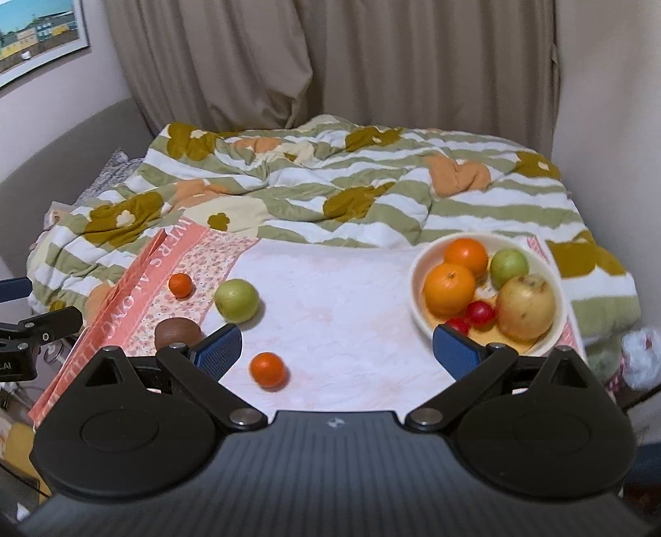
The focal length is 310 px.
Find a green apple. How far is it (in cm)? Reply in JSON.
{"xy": [236, 300], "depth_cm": 34.5}
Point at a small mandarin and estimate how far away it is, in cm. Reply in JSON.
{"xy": [181, 285], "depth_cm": 40.1}
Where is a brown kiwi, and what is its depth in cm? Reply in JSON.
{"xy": [177, 333], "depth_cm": 32.2}
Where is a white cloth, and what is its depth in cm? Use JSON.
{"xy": [339, 298], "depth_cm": 38.2}
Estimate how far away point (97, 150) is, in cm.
111.4
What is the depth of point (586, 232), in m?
0.583
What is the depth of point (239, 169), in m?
1.032
